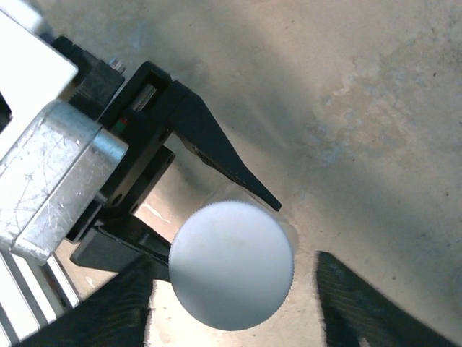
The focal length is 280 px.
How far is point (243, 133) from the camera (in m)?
0.263
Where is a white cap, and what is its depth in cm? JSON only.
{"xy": [232, 259], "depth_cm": 9.0}
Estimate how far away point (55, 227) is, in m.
0.076
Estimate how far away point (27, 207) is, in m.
0.072
